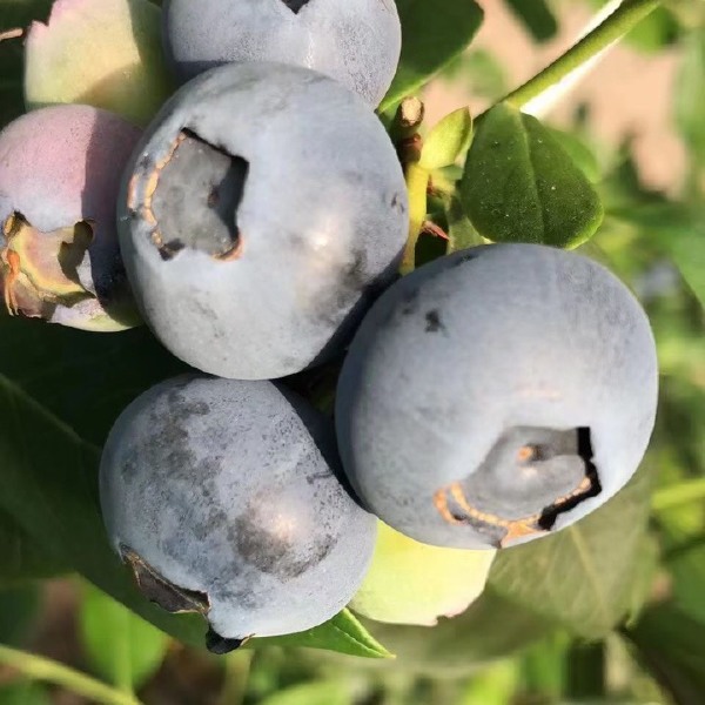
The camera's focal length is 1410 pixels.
the ripe blue blueberry at (496, 395) aperture needed	17 millimetres
est. distance the ripe blue blueberry at (496, 395) to the green stem at (415, 212)	18 millimetres
